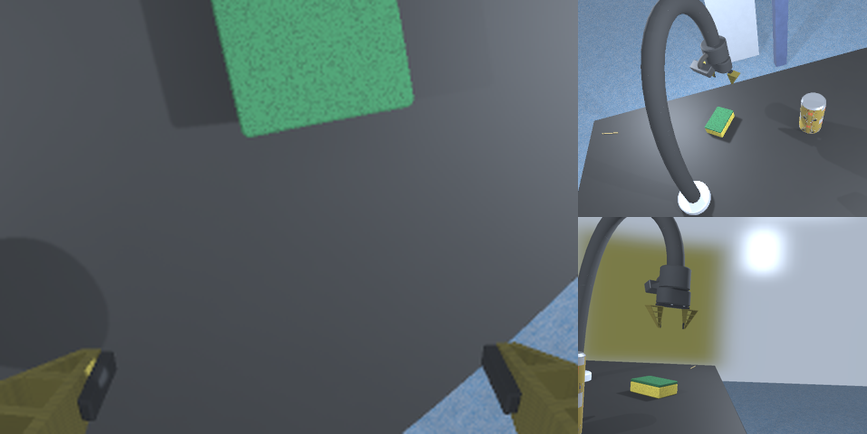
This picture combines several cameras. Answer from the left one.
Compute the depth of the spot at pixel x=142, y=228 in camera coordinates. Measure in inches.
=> ~10.3 in
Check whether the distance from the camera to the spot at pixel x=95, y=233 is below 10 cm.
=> no
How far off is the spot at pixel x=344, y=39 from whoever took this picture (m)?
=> ~0.200 m
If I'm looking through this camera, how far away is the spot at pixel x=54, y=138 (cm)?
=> ~24.7 cm
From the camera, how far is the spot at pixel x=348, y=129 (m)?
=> ~0.243 m
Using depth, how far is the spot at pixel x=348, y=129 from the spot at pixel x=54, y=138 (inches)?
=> ~5.0 in
